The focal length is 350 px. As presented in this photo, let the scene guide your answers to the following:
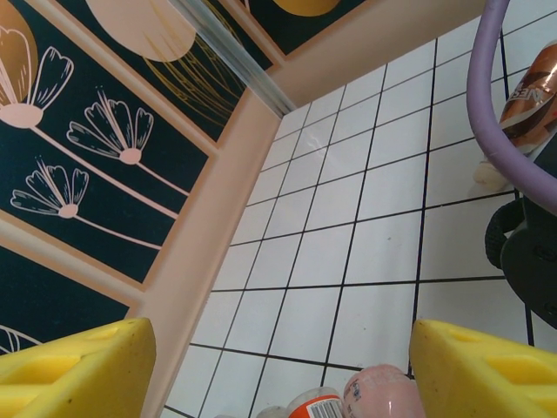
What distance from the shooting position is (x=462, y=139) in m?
0.451

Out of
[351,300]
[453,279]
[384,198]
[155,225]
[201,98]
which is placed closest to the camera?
[453,279]

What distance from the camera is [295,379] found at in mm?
414

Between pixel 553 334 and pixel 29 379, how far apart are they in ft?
1.135

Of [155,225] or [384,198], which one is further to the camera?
[155,225]

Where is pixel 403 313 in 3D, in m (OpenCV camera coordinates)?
(0.137, 0.110, 0.370)

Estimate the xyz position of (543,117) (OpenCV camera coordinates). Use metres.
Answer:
(0.272, -0.096, 0.347)

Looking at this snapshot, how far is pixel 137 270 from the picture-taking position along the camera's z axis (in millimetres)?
605

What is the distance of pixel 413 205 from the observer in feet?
1.453

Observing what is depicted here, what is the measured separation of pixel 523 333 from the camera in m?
0.287

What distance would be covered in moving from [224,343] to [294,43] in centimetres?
66.3

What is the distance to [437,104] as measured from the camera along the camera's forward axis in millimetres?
525

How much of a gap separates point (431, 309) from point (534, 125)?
21.7cm

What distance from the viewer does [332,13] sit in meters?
0.719

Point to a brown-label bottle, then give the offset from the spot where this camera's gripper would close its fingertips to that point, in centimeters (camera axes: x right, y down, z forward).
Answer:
[533,87], offset (26.5, -16.2, 26.1)

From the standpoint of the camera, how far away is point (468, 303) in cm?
33.0

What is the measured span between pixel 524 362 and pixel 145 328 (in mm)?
87

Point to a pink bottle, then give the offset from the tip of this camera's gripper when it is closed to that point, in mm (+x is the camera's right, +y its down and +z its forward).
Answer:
(379, 396), offset (80, 114, 179)

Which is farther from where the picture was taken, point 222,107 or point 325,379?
point 222,107
